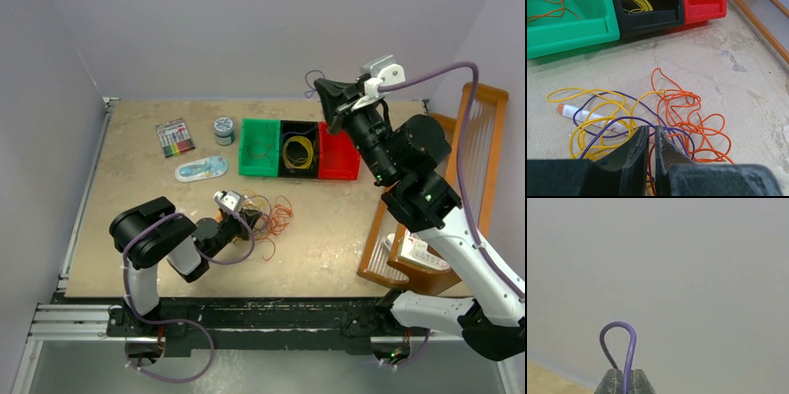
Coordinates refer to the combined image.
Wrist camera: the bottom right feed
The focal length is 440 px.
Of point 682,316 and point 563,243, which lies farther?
point 563,243

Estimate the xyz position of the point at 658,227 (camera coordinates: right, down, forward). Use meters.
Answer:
(-0.001, -0.100, 0.667)

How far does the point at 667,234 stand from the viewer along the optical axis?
666mm

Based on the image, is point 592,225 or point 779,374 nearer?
point 779,374

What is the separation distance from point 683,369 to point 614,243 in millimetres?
243

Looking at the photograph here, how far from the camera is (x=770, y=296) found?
24.82 inches

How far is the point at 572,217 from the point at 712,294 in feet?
0.867

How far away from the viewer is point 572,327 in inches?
33.35

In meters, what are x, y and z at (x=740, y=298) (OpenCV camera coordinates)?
(0.118, 0.005, 0.653)

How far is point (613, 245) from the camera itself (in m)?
0.721

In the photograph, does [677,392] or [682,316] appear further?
[677,392]

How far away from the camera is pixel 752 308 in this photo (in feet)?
2.136

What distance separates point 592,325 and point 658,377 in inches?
6.12

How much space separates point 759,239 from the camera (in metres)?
0.604

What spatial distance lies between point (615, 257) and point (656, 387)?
10.04 inches

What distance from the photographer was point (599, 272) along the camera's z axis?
2.477 feet

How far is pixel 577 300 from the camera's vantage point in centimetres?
80.8
